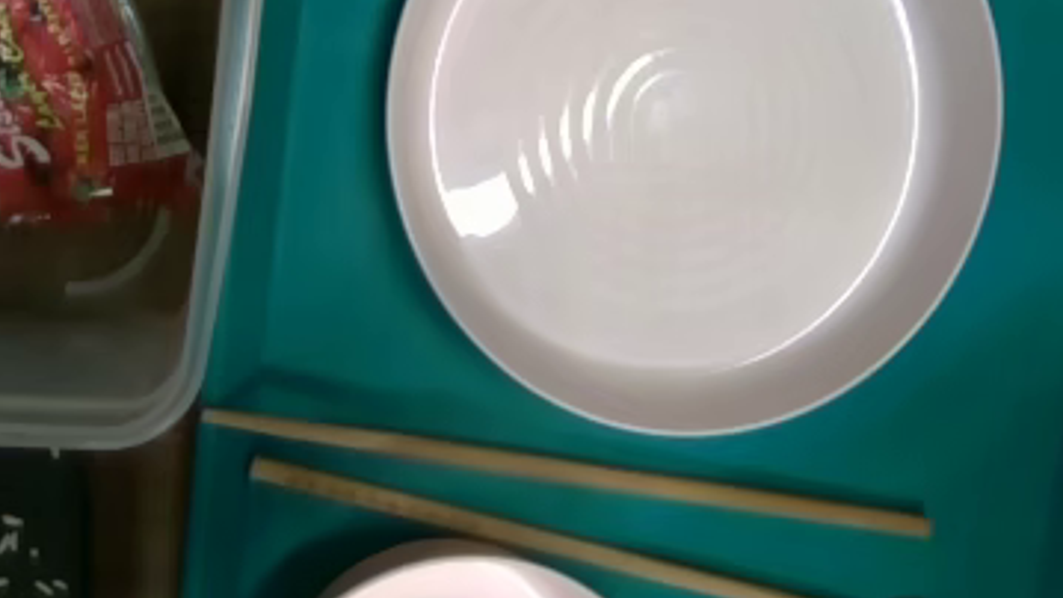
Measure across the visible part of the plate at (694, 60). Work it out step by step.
True size ≈ 18.8 cm
Edge pixels: (389, 111), (999, 111)
Size in the image = 999 - 389 = 610 px
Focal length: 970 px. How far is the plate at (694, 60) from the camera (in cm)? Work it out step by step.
Depth = focal length · true size / size in the image = 970 · 18.8 / 610 = 29.9 cm
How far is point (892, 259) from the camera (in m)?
0.306
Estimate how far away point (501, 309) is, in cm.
29.4
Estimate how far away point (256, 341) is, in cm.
29.2
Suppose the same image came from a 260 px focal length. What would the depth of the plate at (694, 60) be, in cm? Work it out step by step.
Depth = focal length · true size / size in the image = 260 · 18.8 / 610 = 8.0 cm
